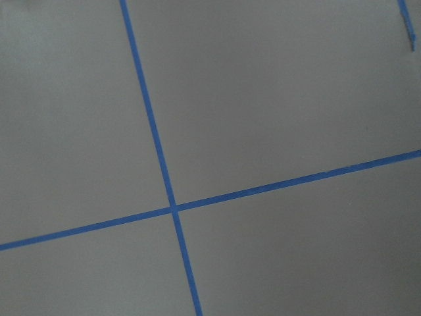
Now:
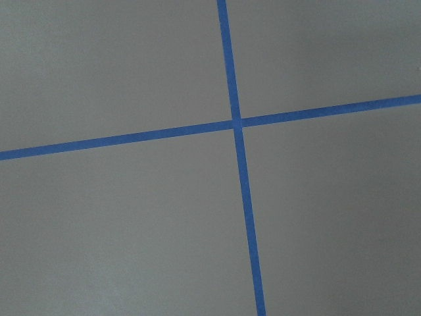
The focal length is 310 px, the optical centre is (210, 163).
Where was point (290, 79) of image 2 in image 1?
[210, 172]
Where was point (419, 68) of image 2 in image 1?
[307, 155]
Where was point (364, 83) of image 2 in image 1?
[267, 170]
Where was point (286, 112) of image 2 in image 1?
[210, 197]
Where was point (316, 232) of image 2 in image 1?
[243, 288]
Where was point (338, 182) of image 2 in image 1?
[256, 247]
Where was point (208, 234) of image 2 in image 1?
[161, 295]
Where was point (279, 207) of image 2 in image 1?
[213, 270]
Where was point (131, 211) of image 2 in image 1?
[102, 281]
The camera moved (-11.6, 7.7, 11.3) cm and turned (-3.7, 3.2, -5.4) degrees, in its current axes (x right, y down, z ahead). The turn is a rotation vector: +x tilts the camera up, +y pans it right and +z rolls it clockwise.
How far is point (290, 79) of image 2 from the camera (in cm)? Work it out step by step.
In image 1: (210, 172)
Lens distortion: small
Without the rotation = (210, 172) rotated by (3.7, -3.2, 5.4) degrees = (193, 151)
Parallax in x = 193 - 290 = -97 px
Pixels from centre = 193 - 210 = -17 px
Depth = (focal length * move right - pixels from centre * move ahead) / parallax = (310 * (-11.6) - (-17) * 11.3) / (-97) = (-3596 - (-192.1)) / (-97) = -3403.9 / (-97) = 35.1 cm
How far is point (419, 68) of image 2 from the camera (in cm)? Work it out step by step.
In image 1: (307, 155)
Lens distortion: small
Without the rotation = (307, 155) rotated by (3.7, -3.2, 5.4) degrees = (290, 143)
Parallax in x = 290 - 419 = -129 px
Pixels from centre = 290 - 210 = 80 px
Depth = (focal length * move right - pixels from centre * move ahead) / parallax = (310 * (-11.6) - 80 * 11.3) / (-129) = (-3596 - 904) / (-129) = -4500 / (-129) = 34.9 cm
